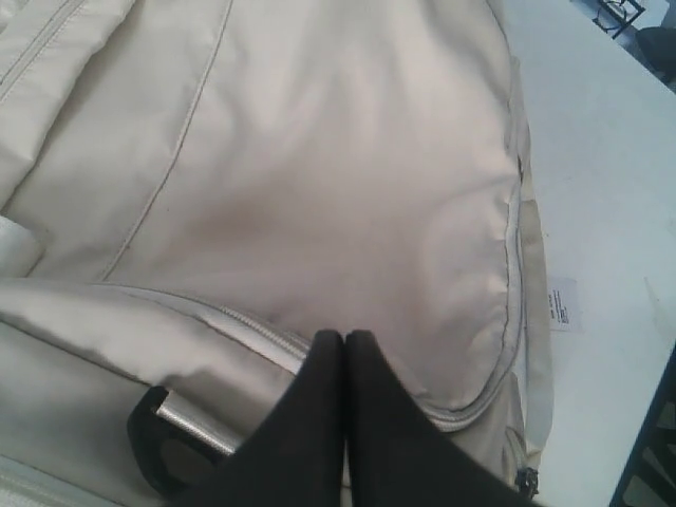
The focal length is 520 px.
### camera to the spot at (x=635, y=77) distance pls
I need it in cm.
68.7 centimetres

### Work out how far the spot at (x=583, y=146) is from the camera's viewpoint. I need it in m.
0.589 metres

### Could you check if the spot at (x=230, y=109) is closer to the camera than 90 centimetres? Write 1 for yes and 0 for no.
1

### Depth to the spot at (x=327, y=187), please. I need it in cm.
35.2 centimetres

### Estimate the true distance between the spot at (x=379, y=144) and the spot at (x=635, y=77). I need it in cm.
50.2 centimetres

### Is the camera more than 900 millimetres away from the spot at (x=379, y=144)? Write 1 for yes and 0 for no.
0

